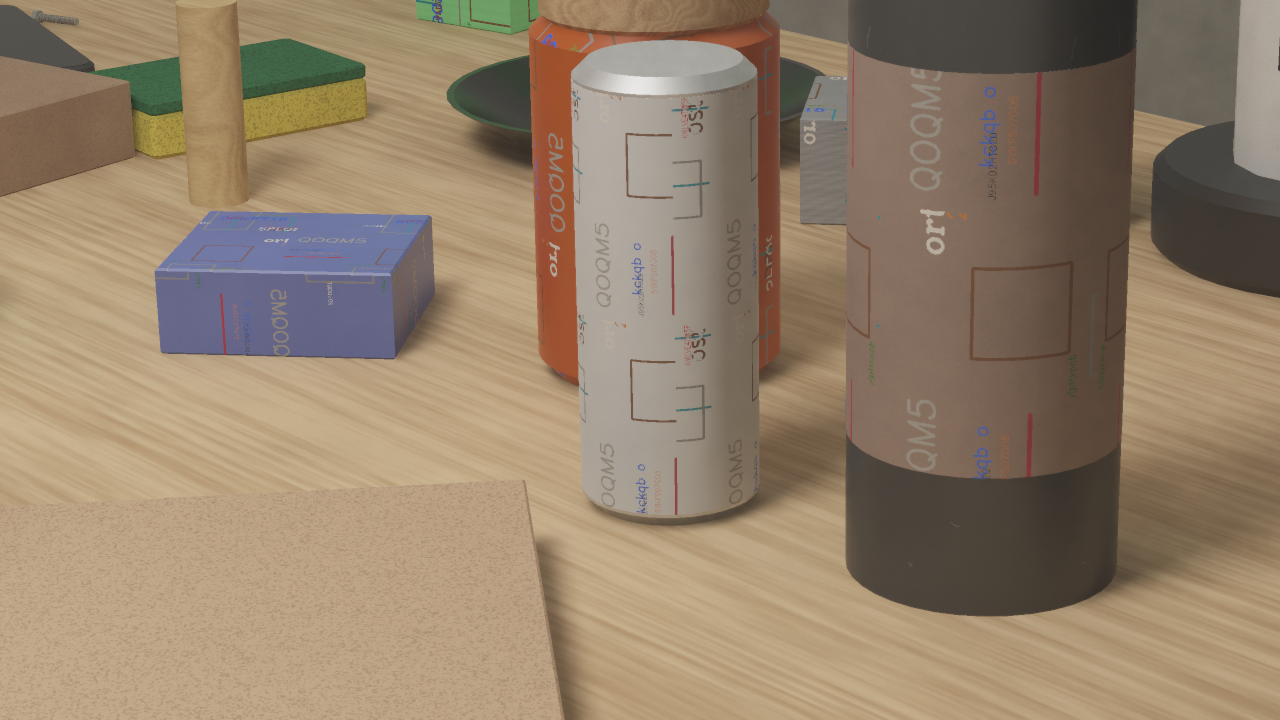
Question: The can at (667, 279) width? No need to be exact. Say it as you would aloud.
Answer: fifty-two millimetres

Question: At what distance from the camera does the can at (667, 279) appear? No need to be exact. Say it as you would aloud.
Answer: eight hundred thirty-seven millimetres

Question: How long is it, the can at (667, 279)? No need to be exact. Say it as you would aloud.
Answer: one hundred forty millimetres

